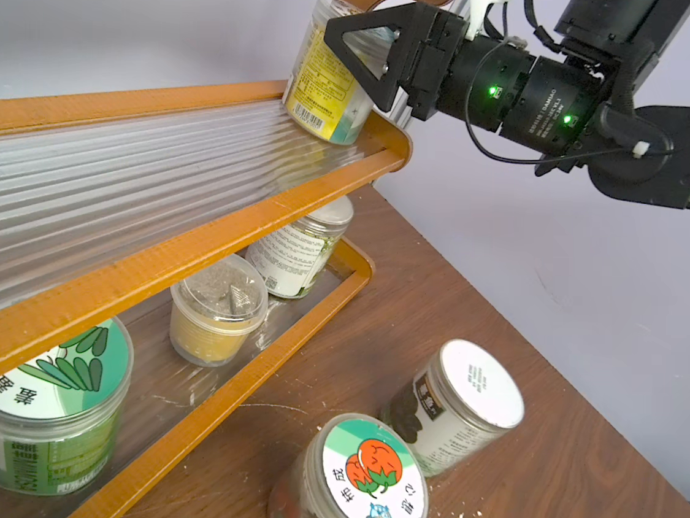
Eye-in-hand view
Prompt: What's the distance from my viewpoint to the surface at 346,490?
Response: About 9.4 inches.

Prompt: Length of the straight line joining the surface at 313,458 and the surface at 245,460?
Response: About 3.5 inches.

Prompt: i need the depth for the surface at 108,145
Response: About 9.1 inches.

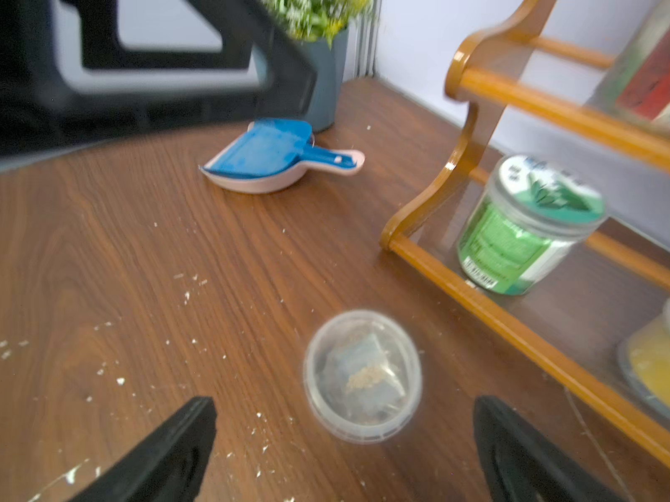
Prompt: What's the distance from my viewpoint to the surface at 411,244?
Response: About 12.2 inches.

Prompt: Length of the straight line joining the surface at 352,376 and the surface at 490,203?
Response: About 7.1 inches.

Prompt: i need the depth for the surface at 614,135
Response: About 6.6 inches.

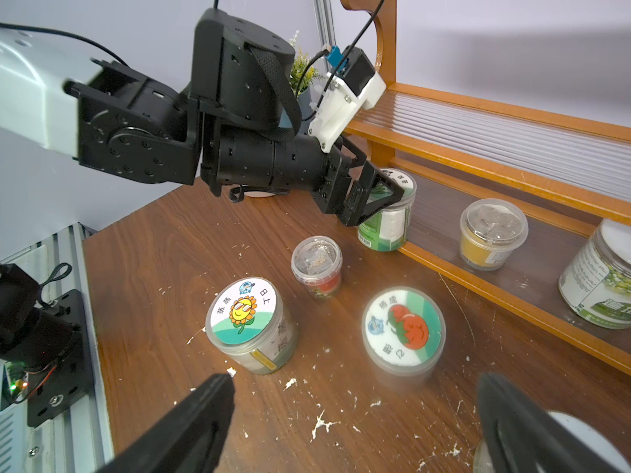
Prompt: What's the distance from my viewpoint to the surface at 220,430?
Response: About 3.6 inches.

Prompt: Length of the straight line joining the surface at 378,400 and the surface at 550,132?
Response: About 14.2 inches.

Prompt: i need the depth for the surface at 318,228
Response: About 19.9 inches.

